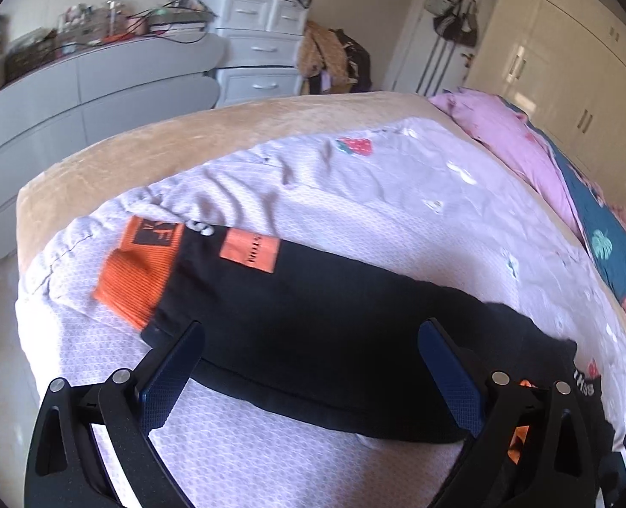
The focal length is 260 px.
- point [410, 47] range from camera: 226 centimeters.
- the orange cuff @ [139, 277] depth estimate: 14 centimeters.
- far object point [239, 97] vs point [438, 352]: Point [239, 97].
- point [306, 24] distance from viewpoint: 104 centimeters.
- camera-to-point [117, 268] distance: 14 centimeters.
